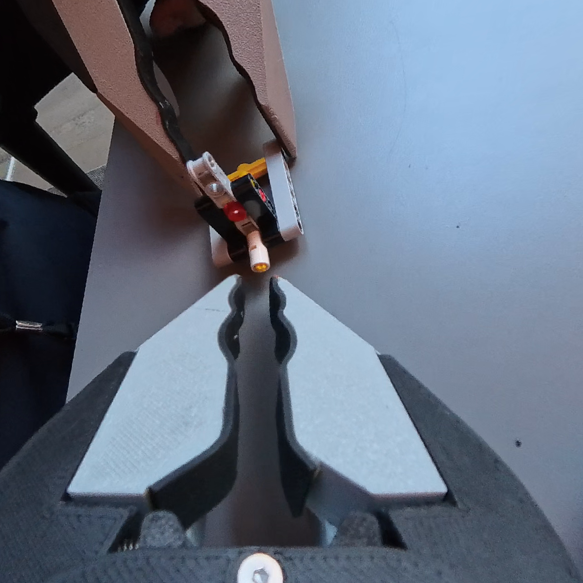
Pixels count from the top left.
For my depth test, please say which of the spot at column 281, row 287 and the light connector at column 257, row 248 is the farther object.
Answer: the light connector at column 257, row 248
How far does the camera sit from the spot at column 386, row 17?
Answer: 184 mm
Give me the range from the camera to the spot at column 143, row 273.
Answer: 200 mm
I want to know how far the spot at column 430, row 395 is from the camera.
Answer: 85 mm
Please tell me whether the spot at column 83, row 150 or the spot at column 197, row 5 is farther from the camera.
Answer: the spot at column 83, row 150
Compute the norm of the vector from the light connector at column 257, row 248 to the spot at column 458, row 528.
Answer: 119 mm
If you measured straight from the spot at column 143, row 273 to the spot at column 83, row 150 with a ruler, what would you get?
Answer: 1684 mm
